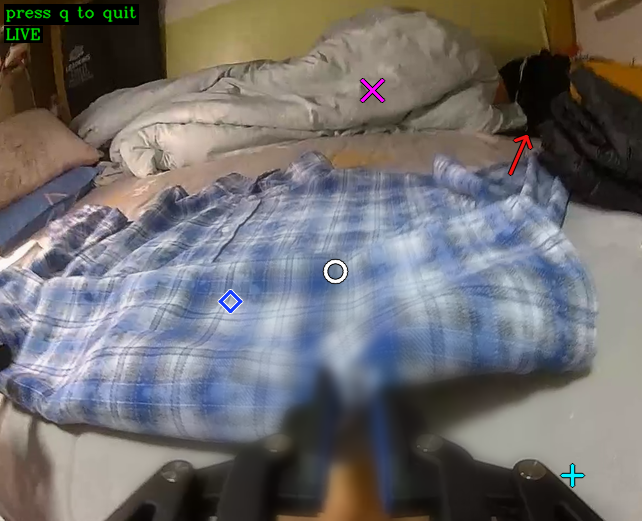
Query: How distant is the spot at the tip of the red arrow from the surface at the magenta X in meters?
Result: I'd say 0.374 m.
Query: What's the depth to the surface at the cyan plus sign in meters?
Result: Roughly 0.087 m.
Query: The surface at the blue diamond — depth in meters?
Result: Its depth is about 0.225 m.
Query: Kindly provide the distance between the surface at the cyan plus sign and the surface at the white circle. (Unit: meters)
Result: About 0.186 m.
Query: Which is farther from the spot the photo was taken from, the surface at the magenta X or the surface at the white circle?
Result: The more distant is the surface at the magenta X.
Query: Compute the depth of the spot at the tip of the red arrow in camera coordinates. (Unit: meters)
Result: It's roughly 0.648 m from the lens.
